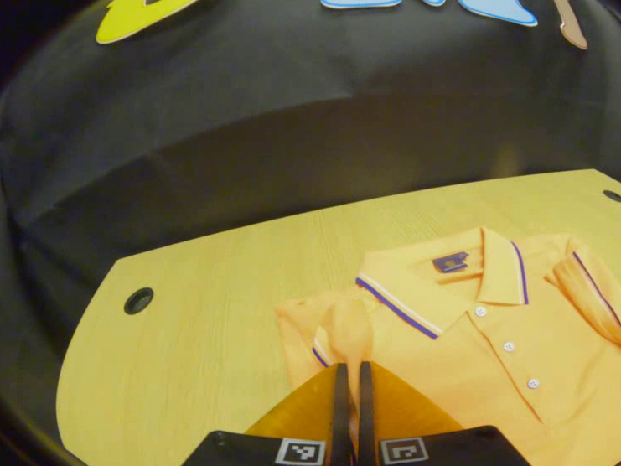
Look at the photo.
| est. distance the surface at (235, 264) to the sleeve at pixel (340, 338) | 8.8 inches |
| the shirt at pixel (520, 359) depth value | 5.4 inches |
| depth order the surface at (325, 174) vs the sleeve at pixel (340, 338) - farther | The surface at (325, 174) |
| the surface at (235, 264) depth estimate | 13.6 inches |
